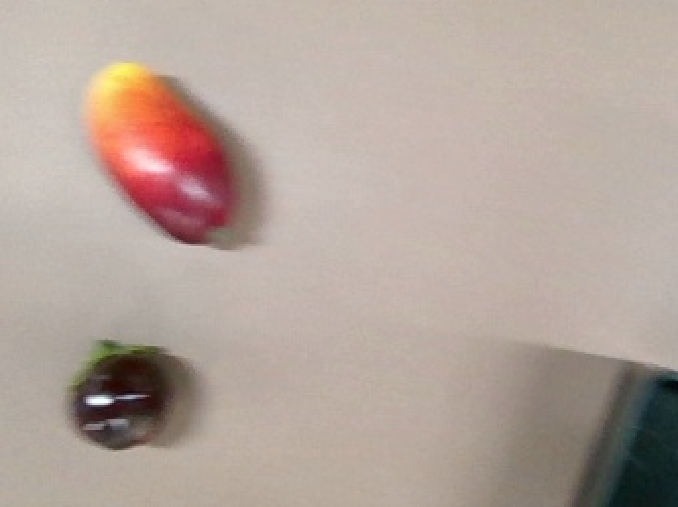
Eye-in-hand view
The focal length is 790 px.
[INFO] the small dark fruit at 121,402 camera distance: 47.0 cm
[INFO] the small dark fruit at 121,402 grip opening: 5.7 cm
